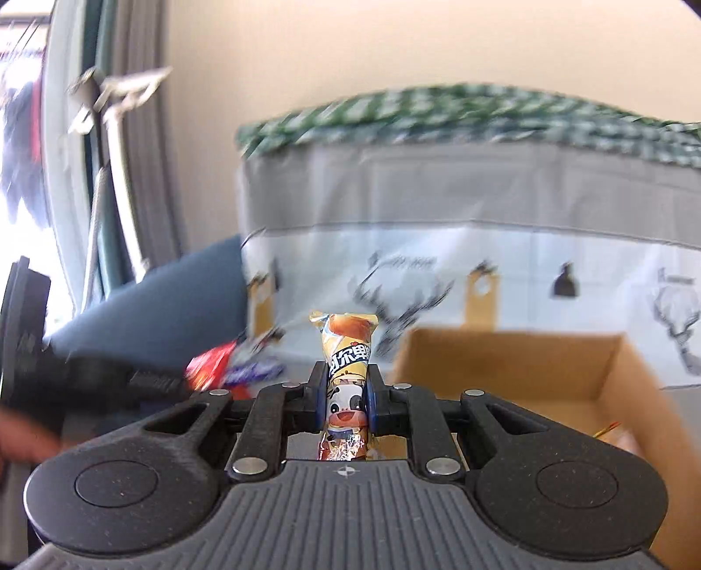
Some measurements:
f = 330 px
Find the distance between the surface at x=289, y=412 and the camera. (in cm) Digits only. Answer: 9.1
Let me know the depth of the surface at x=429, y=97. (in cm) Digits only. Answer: 63.2
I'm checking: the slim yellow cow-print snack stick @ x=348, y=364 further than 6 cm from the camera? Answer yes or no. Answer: Yes.
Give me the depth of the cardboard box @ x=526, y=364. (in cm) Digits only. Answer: 34.7
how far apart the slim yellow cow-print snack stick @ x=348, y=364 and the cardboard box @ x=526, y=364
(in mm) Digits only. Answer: 311
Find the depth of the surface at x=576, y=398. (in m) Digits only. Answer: 0.342
